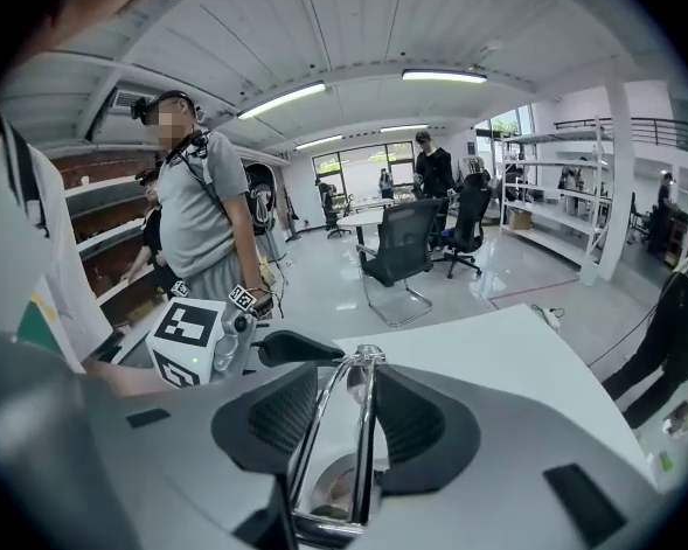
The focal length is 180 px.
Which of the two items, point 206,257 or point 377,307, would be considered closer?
point 206,257

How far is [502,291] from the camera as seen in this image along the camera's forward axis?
4.860 ft

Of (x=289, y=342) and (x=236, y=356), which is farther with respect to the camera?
(x=289, y=342)

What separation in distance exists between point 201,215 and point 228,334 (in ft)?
2.296

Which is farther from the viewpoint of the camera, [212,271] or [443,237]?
[443,237]

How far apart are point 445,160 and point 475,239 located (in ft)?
3.459

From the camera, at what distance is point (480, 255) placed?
212.6 centimetres

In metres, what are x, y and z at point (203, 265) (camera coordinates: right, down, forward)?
(-0.612, -0.040, 0.659)

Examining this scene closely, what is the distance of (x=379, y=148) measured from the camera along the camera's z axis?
4112mm

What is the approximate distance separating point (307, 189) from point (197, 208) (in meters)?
4.432

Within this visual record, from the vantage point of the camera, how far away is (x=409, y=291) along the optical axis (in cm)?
185.6

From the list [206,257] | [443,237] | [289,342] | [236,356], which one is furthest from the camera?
[443,237]

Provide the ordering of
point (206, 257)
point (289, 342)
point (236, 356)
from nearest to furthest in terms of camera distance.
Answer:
1. point (236, 356)
2. point (289, 342)
3. point (206, 257)

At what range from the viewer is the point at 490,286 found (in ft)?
5.214

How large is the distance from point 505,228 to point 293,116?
4304mm

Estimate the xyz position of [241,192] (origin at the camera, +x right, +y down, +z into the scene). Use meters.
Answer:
(-0.425, -0.342, 0.634)

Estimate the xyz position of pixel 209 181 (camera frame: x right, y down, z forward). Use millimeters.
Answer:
(-547, -379, 571)

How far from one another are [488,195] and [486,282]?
927 mm

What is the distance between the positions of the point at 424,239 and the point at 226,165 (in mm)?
1344

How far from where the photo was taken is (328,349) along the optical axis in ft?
0.700

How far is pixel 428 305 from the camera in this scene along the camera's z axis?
1604 mm

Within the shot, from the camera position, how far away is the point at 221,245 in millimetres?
679

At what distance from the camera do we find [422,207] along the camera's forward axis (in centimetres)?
109.2
